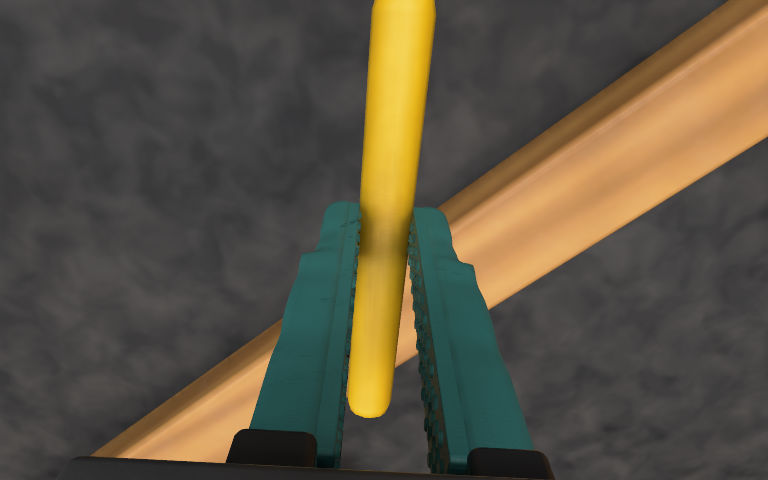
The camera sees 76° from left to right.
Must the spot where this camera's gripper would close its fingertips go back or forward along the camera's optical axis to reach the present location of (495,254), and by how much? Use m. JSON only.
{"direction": "forward", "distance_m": 0.239}

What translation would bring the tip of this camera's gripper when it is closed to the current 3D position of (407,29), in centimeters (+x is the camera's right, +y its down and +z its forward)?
(0.6, -5.2, -3.7)

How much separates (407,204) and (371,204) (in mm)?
12

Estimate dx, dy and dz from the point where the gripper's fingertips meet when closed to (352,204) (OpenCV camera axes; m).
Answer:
(-0.011, -0.007, -0.007)

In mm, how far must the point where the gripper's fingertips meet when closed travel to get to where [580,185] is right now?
264

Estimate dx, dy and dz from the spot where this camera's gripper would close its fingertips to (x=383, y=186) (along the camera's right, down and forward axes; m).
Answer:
(0.000, -0.012, -0.017)

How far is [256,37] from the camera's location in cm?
39.0

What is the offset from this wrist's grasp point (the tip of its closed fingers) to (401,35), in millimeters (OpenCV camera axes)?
(4, -51, -36)

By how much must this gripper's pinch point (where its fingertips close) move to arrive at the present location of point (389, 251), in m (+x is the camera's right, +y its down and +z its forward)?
(0.002, 0.008, -0.006)

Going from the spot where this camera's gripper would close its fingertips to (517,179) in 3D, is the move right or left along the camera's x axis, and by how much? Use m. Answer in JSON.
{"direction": "right", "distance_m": 0.104}

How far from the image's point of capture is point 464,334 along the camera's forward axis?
103mm

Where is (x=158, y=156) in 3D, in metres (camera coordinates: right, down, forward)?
(-0.199, -0.074, 0.432)

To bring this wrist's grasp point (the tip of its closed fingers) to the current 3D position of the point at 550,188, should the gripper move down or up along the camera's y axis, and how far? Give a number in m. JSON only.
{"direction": "up", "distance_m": 0.036}

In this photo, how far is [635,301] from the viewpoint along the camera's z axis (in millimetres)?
503

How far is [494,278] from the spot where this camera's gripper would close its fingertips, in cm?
26.9

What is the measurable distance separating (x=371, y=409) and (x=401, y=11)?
0.14 m

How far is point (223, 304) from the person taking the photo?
19.74 inches

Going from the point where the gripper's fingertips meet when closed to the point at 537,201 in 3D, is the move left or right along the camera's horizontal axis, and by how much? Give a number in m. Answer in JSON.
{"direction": "right", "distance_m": 0.121}

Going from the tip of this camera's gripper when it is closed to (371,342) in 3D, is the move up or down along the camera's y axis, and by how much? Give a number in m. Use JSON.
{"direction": "down", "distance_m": 0.042}

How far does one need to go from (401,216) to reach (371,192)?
1.2 centimetres
